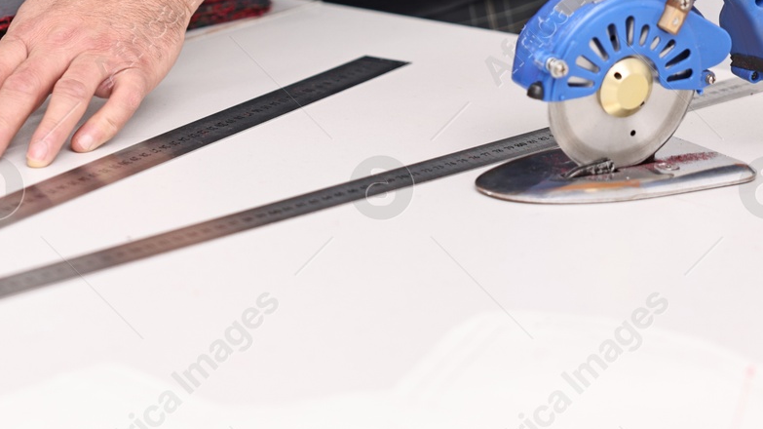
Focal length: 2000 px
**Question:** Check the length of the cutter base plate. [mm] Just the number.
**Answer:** 153

